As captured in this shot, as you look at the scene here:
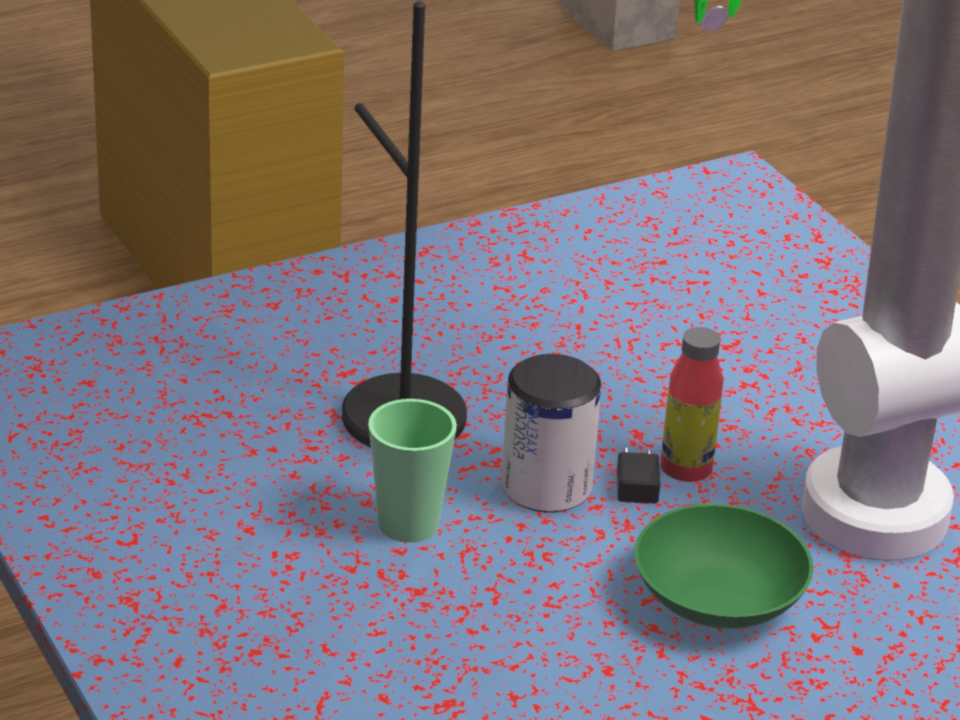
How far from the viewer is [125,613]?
1824 mm

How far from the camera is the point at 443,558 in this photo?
1.896m

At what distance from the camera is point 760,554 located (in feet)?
6.219

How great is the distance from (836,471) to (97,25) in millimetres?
1746

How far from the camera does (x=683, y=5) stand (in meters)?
4.278

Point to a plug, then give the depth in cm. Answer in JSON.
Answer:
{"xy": [638, 477], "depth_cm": 195.8}

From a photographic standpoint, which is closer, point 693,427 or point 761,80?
point 693,427

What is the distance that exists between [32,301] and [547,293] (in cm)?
136.0

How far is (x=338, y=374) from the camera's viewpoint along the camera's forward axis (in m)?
2.098

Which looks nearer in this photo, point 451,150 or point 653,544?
point 653,544

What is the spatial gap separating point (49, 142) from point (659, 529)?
6.887 ft

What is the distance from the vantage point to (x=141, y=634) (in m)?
1.805

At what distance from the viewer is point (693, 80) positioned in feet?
13.265

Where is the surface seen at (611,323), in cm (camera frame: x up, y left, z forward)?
(3.3, -11.9, 218.5)

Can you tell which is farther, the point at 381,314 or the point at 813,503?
the point at 381,314

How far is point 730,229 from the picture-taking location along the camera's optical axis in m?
2.332

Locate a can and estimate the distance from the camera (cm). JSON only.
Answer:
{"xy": [550, 432], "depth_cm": 190.1}

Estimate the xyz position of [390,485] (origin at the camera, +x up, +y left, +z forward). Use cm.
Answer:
(-9.7, 6.9, 187.6)

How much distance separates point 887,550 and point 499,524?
307 mm
